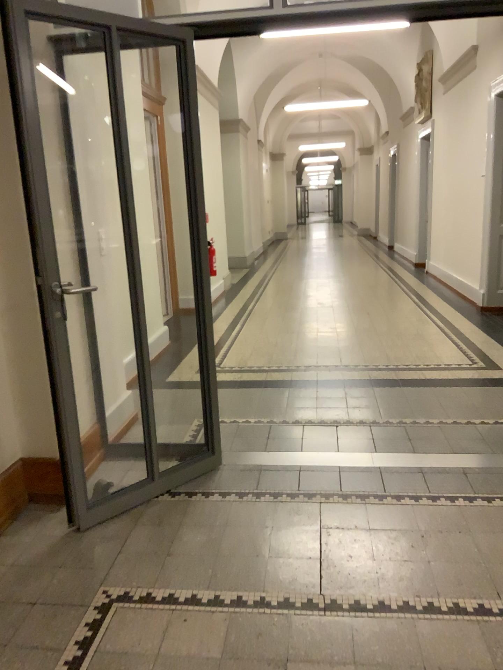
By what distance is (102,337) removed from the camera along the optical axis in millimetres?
3129

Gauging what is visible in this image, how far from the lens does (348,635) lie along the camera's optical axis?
1755 millimetres

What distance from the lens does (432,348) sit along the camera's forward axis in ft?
16.1

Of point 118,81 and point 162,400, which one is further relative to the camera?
point 162,400

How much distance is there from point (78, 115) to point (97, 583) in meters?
2.37

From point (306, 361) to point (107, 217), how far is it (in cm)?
215

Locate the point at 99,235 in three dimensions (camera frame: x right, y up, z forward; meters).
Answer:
(-0.85, 0.52, 3.18)

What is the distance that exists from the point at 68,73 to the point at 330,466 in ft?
8.28

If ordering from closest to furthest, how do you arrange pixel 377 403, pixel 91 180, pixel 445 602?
pixel 445 602
pixel 91 180
pixel 377 403

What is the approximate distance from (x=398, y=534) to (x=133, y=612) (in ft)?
3.50

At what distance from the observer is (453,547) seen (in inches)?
85.4

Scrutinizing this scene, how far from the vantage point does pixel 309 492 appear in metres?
2.62

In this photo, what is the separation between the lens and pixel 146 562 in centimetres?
216

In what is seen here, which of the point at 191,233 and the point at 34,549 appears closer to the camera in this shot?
the point at 34,549

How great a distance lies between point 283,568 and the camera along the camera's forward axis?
209 centimetres

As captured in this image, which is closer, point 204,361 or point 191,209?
point 191,209

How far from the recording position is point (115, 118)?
2637 millimetres

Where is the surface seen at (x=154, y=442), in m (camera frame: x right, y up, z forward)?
(-0.52, -0.62, 3.06)

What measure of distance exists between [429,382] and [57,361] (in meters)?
2.81

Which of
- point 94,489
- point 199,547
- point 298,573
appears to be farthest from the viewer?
point 94,489

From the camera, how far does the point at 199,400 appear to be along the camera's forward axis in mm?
3738

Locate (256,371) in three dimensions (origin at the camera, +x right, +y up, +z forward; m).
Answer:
(0.05, -0.35, 4.48)

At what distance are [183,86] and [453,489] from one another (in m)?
2.23
